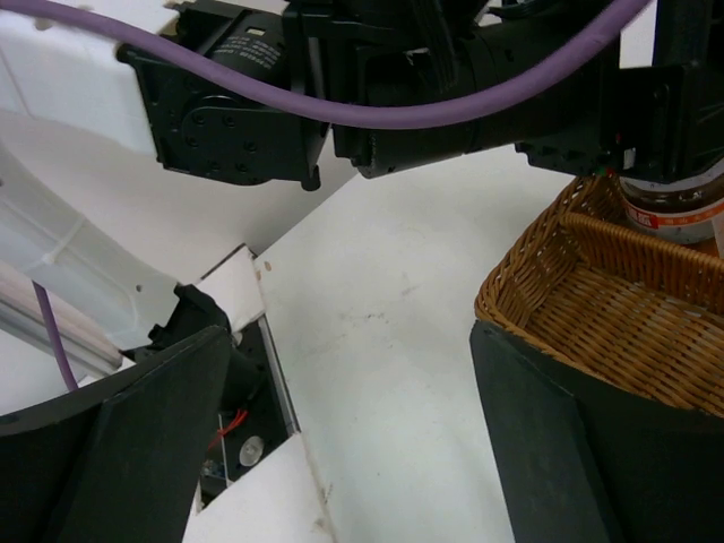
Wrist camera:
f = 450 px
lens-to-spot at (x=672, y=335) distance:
11 in
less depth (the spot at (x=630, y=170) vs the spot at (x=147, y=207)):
the spot at (x=630, y=170)
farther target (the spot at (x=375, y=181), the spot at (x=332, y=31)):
the spot at (x=375, y=181)
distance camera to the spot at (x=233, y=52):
7 in
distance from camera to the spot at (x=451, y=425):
13 in
